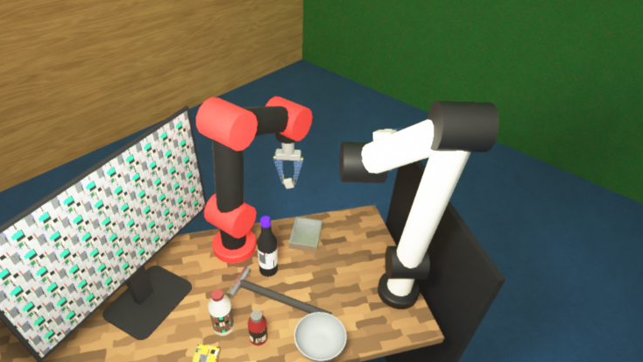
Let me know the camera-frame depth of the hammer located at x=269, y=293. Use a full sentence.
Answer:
As far as I can tell, the hammer located at x=269, y=293 is 4 feet from the camera.
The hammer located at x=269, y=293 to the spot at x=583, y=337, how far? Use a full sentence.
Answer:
The actual distance between the hammer located at x=269, y=293 and the spot at x=583, y=337 is close to 6 feet.
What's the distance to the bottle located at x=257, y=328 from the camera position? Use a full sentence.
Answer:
The camera is separated from the bottle located at x=257, y=328 by 4 feet.
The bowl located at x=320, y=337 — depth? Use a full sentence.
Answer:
Relative to the camera, the bowl located at x=320, y=337 sits at a depth of 4 feet.
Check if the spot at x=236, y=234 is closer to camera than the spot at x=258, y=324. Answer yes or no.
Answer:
no
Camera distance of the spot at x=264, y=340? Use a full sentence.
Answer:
From the lens, the spot at x=264, y=340 is about 4 feet away.
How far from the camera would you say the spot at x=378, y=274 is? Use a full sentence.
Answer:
From where the picture was taken, the spot at x=378, y=274 is about 4 feet away.
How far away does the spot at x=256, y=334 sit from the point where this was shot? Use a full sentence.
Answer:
The distance from the camera to the spot at x=256, y=334 is 4 feet.
